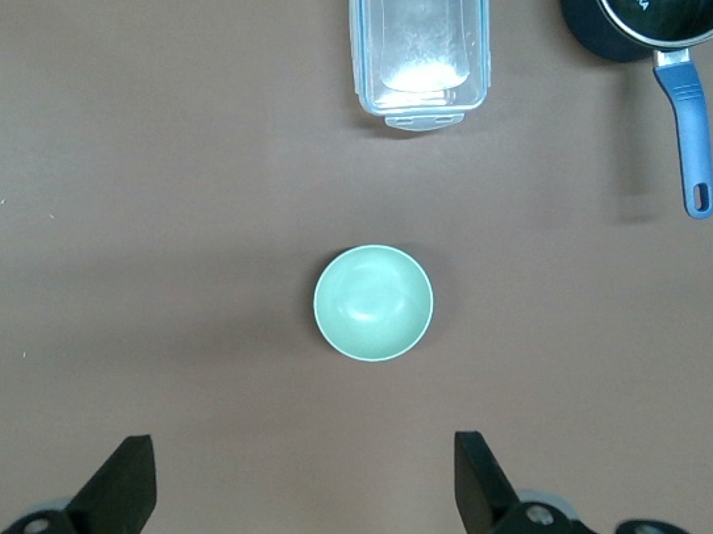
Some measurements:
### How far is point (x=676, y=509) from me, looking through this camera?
~68.2 cm.

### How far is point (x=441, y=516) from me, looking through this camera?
~67.0 cm.

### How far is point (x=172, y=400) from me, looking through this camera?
~63.0 cm.

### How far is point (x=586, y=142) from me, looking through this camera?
~60.0 cm.

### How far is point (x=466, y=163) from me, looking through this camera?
~59.9 cm.

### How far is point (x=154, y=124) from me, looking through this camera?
~57.6 cm.

